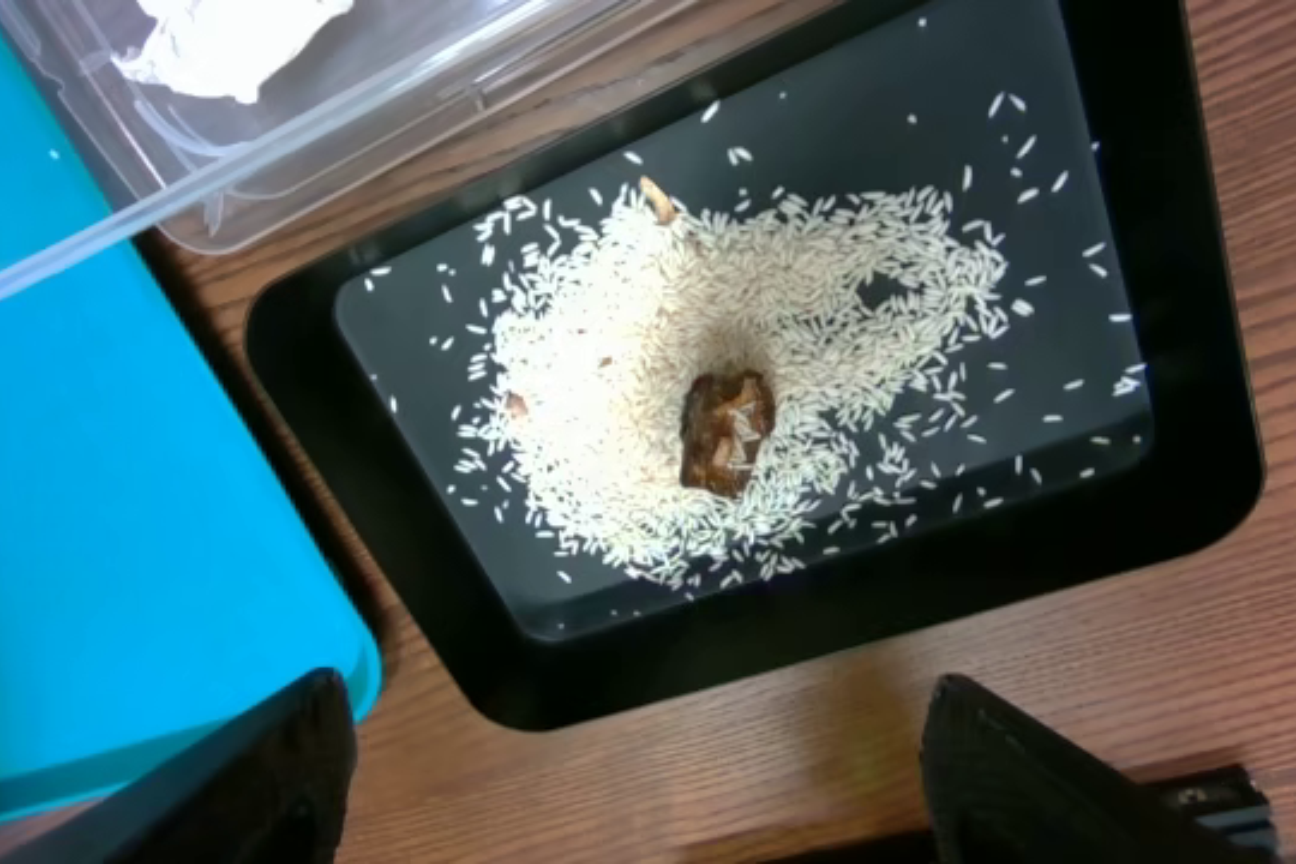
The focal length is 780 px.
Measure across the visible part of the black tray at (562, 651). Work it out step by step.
Actual size ≈ 27.5 cm
Edges: (320, 469), (1218, 223)
Apparent size = sqrt((1218 - 320)^2 + (469 - 223)^2) = 931 px
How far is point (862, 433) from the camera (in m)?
0.272
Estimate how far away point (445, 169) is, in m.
0.252
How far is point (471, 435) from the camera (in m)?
0.289
